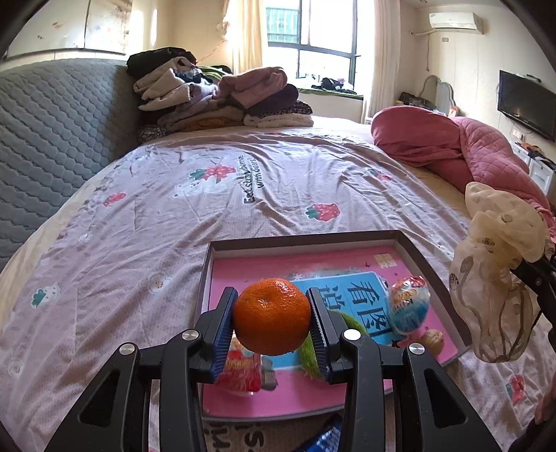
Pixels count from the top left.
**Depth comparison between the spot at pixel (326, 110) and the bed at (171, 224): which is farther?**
The spot at pixel (326, 110)

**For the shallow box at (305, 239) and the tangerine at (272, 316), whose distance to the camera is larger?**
The shallow box

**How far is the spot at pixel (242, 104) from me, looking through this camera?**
97.9 cm

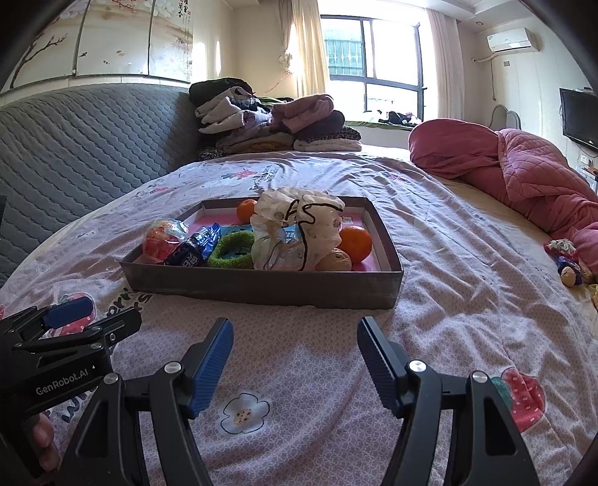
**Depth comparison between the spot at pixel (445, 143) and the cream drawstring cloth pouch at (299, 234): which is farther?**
The spot at pixel (445, 143)

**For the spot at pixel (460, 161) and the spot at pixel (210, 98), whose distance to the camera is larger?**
The spot at pixel (210, 98)

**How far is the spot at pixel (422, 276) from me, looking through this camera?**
21.4 cm

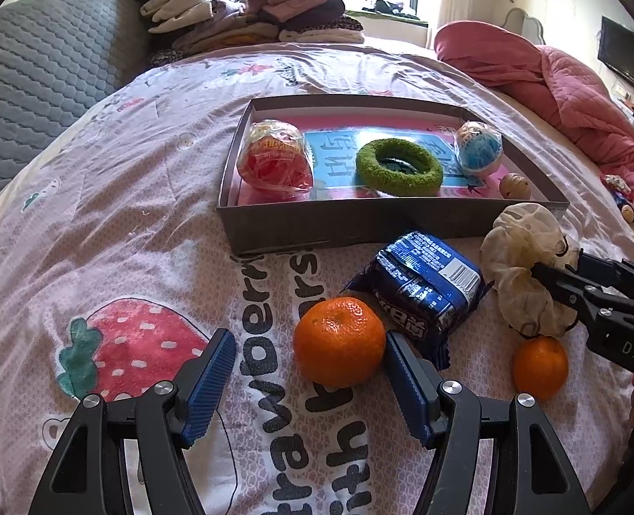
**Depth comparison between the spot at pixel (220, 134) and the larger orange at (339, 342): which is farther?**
The spot at pixel (220, 134)

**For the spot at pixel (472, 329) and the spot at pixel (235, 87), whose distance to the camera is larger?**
The spot at pixel (235, 87)

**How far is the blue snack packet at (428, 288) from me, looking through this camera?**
11.5 cm

